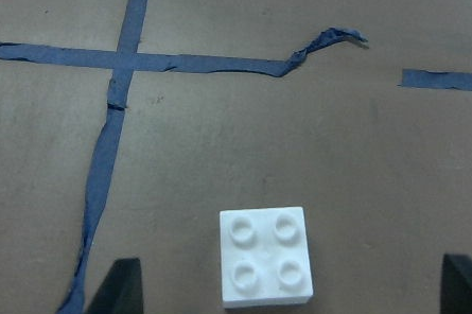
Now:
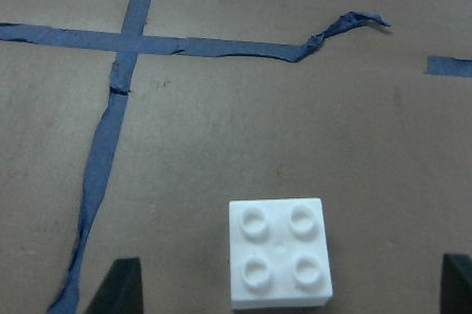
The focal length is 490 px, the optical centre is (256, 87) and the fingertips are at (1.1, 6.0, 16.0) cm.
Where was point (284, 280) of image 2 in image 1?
[269, 283]
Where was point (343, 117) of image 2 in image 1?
[324, 128]
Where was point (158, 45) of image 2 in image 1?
[152, 62]
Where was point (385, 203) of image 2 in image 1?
[362, 208]
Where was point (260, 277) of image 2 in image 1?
[248, 280]
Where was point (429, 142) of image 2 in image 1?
[402, 151]
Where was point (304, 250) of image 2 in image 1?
[288, 255]
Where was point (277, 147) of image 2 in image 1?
[263, 158]
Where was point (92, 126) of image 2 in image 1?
[92, 141]
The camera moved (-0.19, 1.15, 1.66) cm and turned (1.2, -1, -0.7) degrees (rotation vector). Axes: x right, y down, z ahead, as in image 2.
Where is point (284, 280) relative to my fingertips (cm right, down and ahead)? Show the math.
Match in image 1: (269, 283)
Lens distortion: small
Corrected for the turn = (269, 283) rotated by (-1.2, 1, 0.7) degrees = (275, 295)
Parallax in y = 295 − 280 = 15 px
Pixels from centre = 295 − 87 = 208 px
Depth = (focal length × move down − pixels from centre × move ahead) / parallax = (490 × 1.15 − 208 × 1.66) / 15 = (563.5 − 345.28) / 15 = 218.22 / 15 = 14.5 cm
Right of the camera = (x − centre x) × depth / focal length = (284 − 256) × 14.5 / 490 = 0.8 cm
Down from the camera = (y − centre y) × depth / focal length = (280 − 87) × 14.5 / 490 = 5.7 cm
Offset = (right, down, depth) − fingertips = (0.8, 5.7, 14.5) − (1.1, 6.0, 16.0) = (-0.3, -0.3, -1.5) cm
Between the fingers? yes
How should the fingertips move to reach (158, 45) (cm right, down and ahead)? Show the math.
Match in image 1: (152, 62)
Lens distortion: small
Corrected for the turn = (152, 62) rotated by (-1.2, 1, 0.7) degrees = (161, 71)
Parallax in y = 71 − 45 = 26 px
Pixels from centre = 71 − 87 = -16 px
Depth = (focal length × move down − pixels from centre × move ahead) / parallax = (490 × 1.15 − (-16) × 1.66) / 26 = (563.5 − (-26.56)) / 26 = 590.06 / 26 = 22.7 cm
Right of the camera = (x − centre x) × depth / focal length = (158 − 256) × 22.7 / 490 = -4.5 cm
Down from the camera = (y − centre y) × depth / focal length = (45 − 87) × 22.7 / 490 = -1.9 cm
Offset = (right, down, depth) − fingertips = (-4.5, -1.9, 22.7) − (1.1, 6.0, 16.0) = (-5.6, -7.9, 6.7) cm
Between the fingers? no
